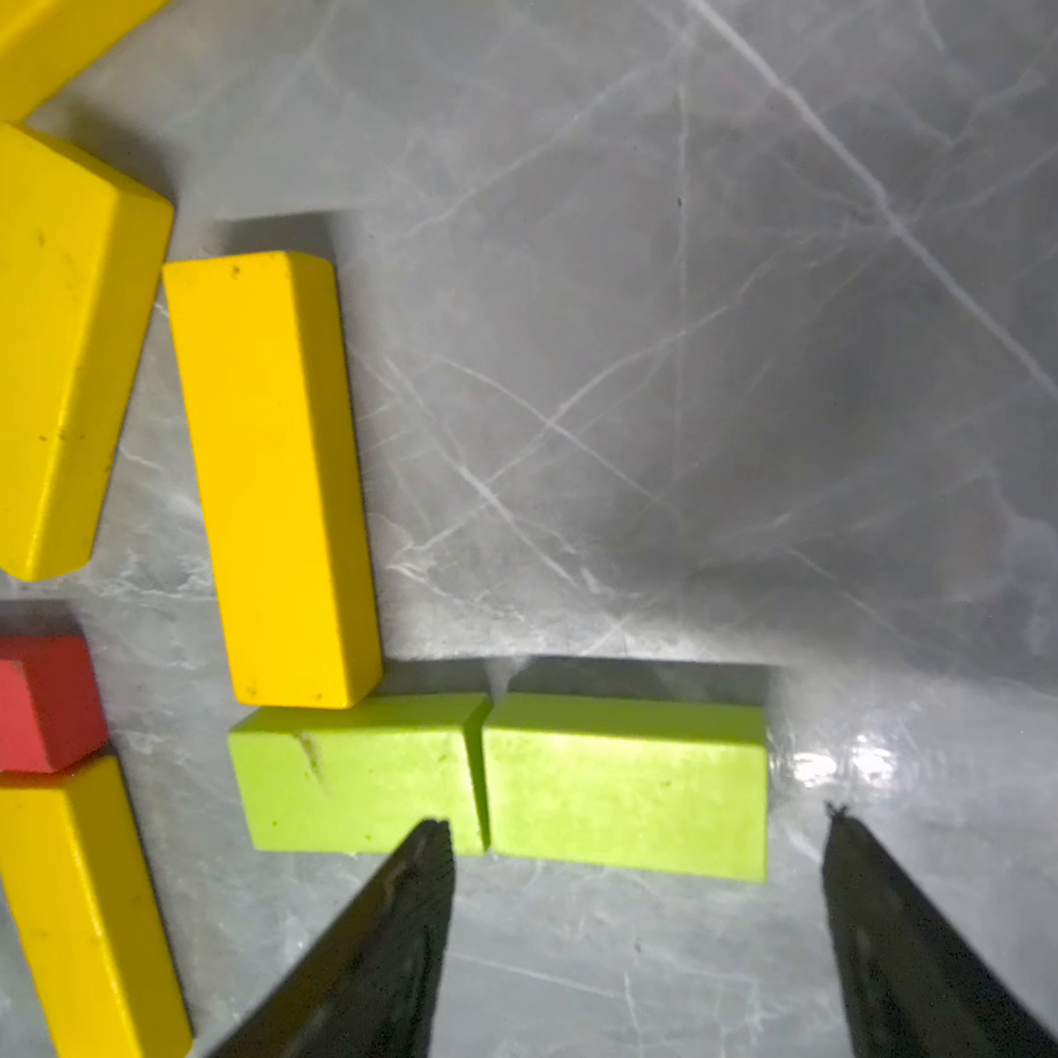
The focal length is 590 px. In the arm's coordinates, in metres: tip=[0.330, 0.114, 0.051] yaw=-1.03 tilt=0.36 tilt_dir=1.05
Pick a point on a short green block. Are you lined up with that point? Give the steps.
Short green block: pixel (620, 784)
Where the gripper would land: (645, 756)
Offset right in the image ~ -0.005 m
Offset up in the image ~ -0.006 m
Image right, in the arm's axes = (cos(yaw), sin(yaw)) = (cos(-1.03), sin(-1.03)) = (0.515, -0.857)
Image up, in the arm's axes = (-sin(yaw), cos(yaw)) = (0.857, 0.515)
Move = offset right * image right + offset up * image up = -0.005 * (0.515, -0.857) + (-0.006) * (0.857, 0.515) = (-0.008, 0.001) m
Target = tip + move = (0.330, 0.114) + (-0.008, 0.001) = (0.322, 0.115) m
Length of the move = sqrt((-0.008)**2 + 0.001**2) = 0.008 m
Lined up (within 0.02 m)? 0.008 < 0.02, so yes
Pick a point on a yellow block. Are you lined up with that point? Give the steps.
Yellow block: pixel (255, 310)
Where the gripper would land: (645, 756)
Offset right in the image ~ -0.079 m
Offset up in the image ~ 0.084 m
Image right, in the arm's axes = (cos(yaw), sin(yaw)) = (cos(-1.03), sin(-1.03)) = (0.515, -0.857)
Image up, in the arm's axes = (-sin(yaw), cos(yaw)) = (0.857, 0.515)
Move = offset right * image right + offset up * image up = -0.079 * (0.515, -0.857) + 0.084 * (0.857, 0.515) = (0.031, 0.111) m
Target = tip + move = (0.330, 0.114) + (0.031, 0.111) = (0.361, 0.225) m
Length of the move = sqrt(0.031**2 + 0.111**2) = 0.115 m
Lined up (within 0.02 m)? 0.115 >= 0.02, so no
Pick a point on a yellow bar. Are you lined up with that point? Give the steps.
Yellow bar: pixel (55, 821)
Where the gripper would land: (645, 756)
Offset right in the image ~ -0.153 m
Offset up in the image ~ -0.033 m
Image right, in the arm's axes = (cos(yaw), sin(yaw)) = (cos(-1.03), sin(-1.03)) = (0.515, -0.857)
Image up, in the arm's axes = (-sin(yaw), cos(yaw)) = (0.857, 0.515)
Move = offset right * image right + offset up * image up = -0.153 * (0.515, -0.857) + (-0.033) * (0.857, 0.515) = (-0.107, 0.114) m
Target = tip + move = (0.330, 0.114) + (-0.107, 0.114) = (0.223, 0.228) m
Length of the move = sqrt((-0.107)**2 + 0.114**2) = 0.156 m
Lined up (within 0.02 m)? 0.156 >= 0.02, so no
